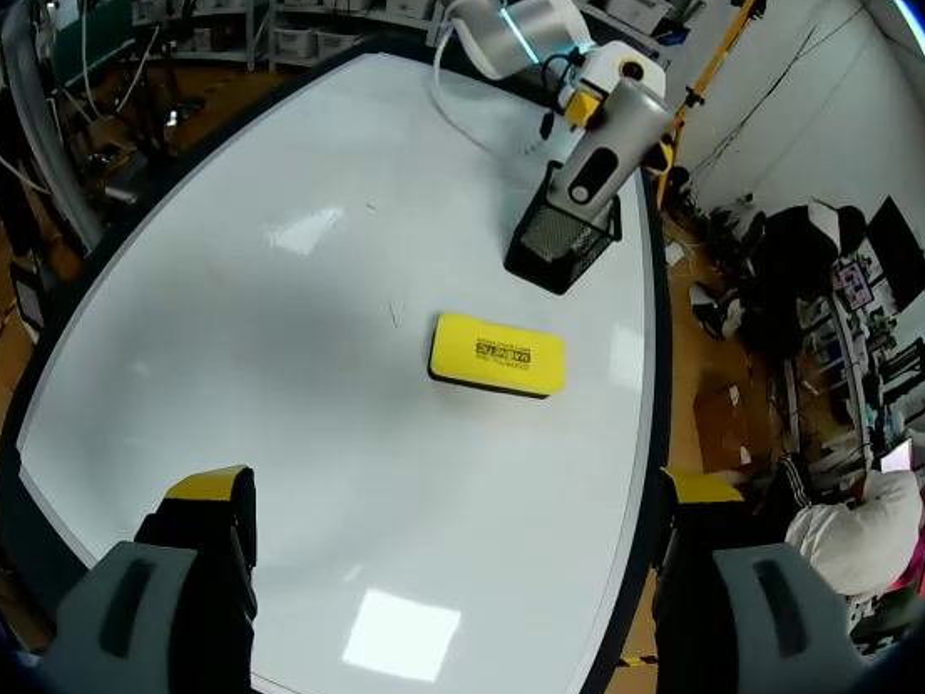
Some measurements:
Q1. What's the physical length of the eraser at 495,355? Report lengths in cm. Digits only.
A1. 10.9

